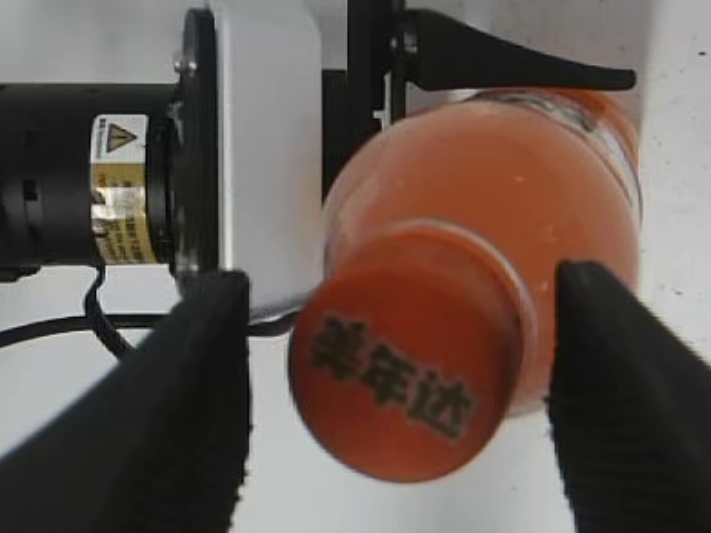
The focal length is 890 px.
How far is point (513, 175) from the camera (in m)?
0.14
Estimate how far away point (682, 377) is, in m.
0.09
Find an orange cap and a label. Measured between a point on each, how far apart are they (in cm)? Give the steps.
Orange cap: pixel (404, 344), depth: about 10.9 cm
Label: pixel (119, 150), depth: about 24.8 cm
Offset in the image plane: about 8.3 cm
Depth offset = 24.8 - 10.9 = 13.9 cm
Total distance = sqrt(offset in the image plane^2 + depth offset^2) = sqrt(8.3^2 + 13.9^2) = 16.2 cm
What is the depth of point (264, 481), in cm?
38.9
